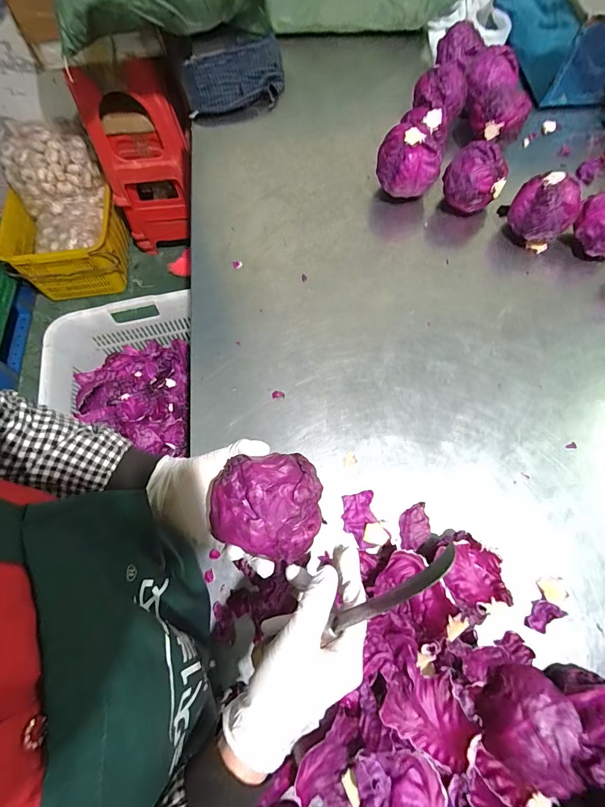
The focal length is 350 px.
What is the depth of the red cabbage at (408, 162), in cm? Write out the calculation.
Endpoints: (407, 123), (407, 200)
Physical size ≈ 15.4 cm
Size in the image = 200 - 123 = 77 px
Distance from the camera = focal length × physical size / size in the image = 350 × 15.4 / 77 = 70.0 cm
